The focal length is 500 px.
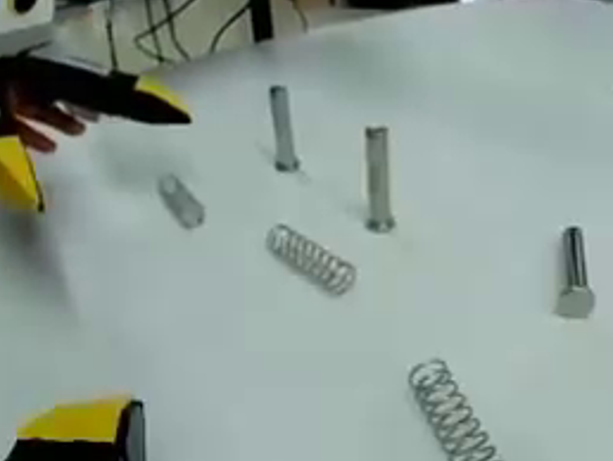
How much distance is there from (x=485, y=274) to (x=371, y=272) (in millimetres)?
56

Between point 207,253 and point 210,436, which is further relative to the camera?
point 207,253

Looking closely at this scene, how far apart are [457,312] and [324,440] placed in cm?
8.6

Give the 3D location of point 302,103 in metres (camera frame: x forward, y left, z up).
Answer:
(0.464, 0.005, 0.119)

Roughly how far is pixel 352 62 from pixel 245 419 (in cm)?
47.6

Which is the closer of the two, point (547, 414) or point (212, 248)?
point (547, 414)

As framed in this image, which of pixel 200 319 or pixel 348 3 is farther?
pixel 348 3

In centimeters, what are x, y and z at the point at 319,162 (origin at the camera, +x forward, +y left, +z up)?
(35.3, -0.9, 4.8)

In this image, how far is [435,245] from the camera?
0.845ft

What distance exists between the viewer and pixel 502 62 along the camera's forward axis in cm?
52.8

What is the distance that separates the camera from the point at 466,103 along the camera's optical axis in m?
0.43

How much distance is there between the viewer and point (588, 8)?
853 mm

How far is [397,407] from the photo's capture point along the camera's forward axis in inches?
7.01

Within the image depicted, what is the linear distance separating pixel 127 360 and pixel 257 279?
0.255 feet

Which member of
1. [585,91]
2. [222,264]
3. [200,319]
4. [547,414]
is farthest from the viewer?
[585,91]

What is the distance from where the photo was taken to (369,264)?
0.25 meters

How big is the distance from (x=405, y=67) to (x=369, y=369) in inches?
16.73

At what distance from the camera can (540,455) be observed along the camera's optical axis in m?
0.15

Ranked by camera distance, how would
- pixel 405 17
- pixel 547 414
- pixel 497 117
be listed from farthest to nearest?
pixel 405 17
pixel 497 117
pixel 547 414

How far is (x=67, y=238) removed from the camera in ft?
1.00

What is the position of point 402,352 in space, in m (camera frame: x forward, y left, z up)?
(0.201, -0.039, -0.051)

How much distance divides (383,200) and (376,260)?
0.03 m

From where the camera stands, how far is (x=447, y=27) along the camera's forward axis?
2.335 feet
